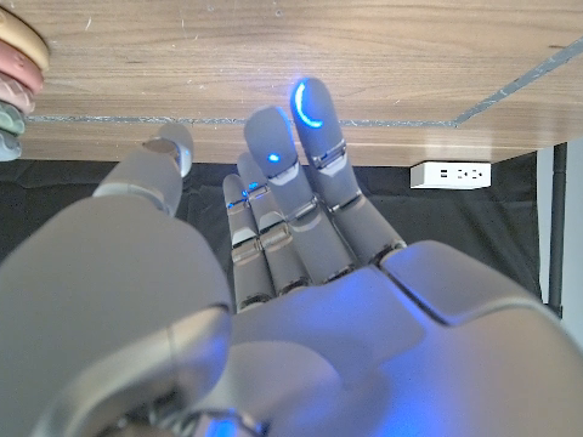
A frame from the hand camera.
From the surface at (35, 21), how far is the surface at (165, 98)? 0.121 metres
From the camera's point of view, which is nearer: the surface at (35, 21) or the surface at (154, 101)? the surface at (35, 21)
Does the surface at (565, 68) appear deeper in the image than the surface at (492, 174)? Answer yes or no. no
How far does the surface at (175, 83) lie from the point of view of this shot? 0.274 metres
